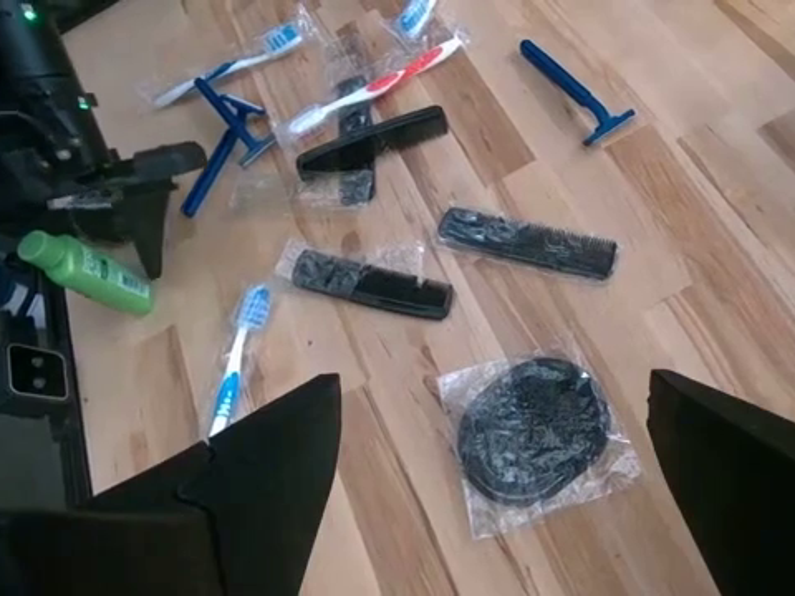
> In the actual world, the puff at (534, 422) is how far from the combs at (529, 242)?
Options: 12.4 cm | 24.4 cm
12.4 cm
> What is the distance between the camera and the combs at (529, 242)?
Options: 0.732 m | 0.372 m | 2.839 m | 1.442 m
0.372 m
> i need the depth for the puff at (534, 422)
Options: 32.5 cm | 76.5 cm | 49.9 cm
32.5 cm
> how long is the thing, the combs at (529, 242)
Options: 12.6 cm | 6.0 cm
12.6 cm
